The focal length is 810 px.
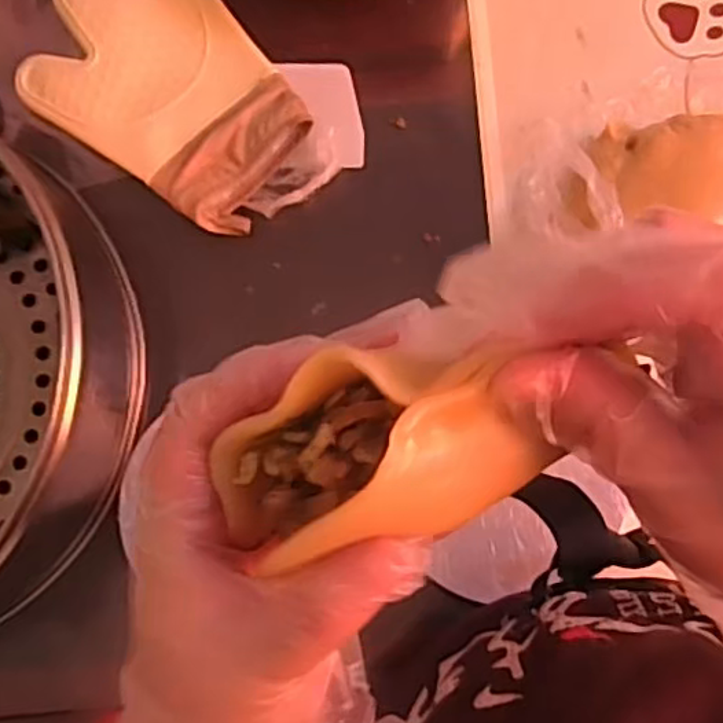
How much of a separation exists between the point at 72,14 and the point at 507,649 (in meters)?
0.660

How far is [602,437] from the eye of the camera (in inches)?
7.23

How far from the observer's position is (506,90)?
708 mm

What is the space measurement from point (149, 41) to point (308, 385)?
62.7 cm

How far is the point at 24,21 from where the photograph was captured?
0.782m

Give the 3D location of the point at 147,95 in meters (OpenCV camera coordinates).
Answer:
(-0.173, -0.222, 0.730)

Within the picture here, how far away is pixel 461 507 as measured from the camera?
7.98 inches

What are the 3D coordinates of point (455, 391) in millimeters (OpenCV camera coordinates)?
(23, 7, 187)

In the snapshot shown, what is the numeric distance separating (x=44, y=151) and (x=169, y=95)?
14.8 centimetres

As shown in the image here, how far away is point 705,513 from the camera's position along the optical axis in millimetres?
182

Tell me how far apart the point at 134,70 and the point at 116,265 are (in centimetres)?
16.5

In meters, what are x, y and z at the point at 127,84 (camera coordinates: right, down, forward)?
(-0.191, -0.232, 0.734)

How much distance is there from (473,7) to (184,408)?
61.4 cm

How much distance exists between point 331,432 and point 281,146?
556mm

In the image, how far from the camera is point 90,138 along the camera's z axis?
2.434 feet

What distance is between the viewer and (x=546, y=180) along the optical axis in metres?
0.586

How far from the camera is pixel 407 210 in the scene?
0.716 metres

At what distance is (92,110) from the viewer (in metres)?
0.740
